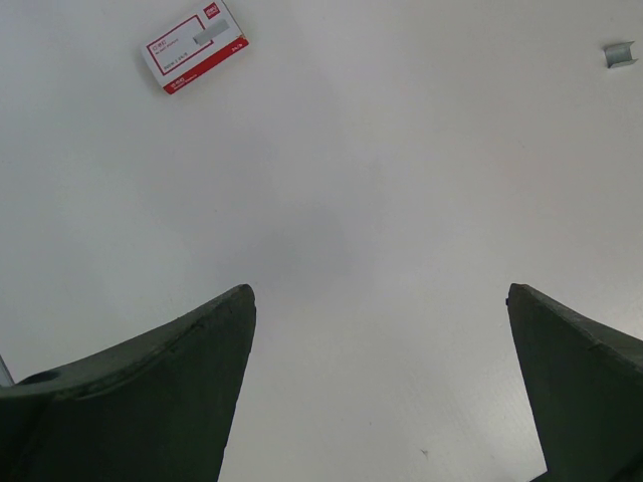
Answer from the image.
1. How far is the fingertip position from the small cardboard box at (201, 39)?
Close to 25.6 cm.
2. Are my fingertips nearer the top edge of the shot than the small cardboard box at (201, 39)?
No.
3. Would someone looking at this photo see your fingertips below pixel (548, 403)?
No.
